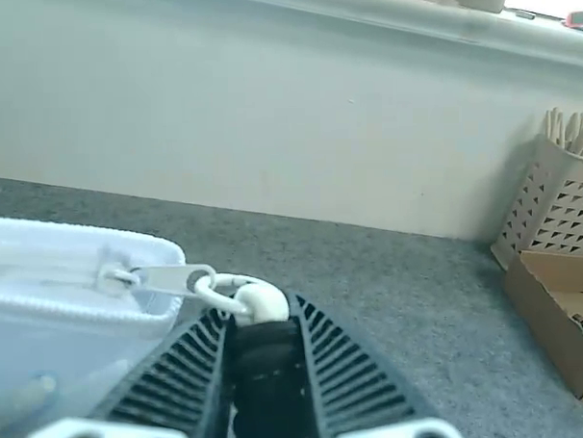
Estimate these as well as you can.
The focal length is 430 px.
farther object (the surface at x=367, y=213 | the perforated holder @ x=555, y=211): surface at x=367, y=213
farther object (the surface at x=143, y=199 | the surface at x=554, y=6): surface at x=143, y=199
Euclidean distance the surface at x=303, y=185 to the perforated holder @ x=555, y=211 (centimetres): 28.3
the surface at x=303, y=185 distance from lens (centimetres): 53.6
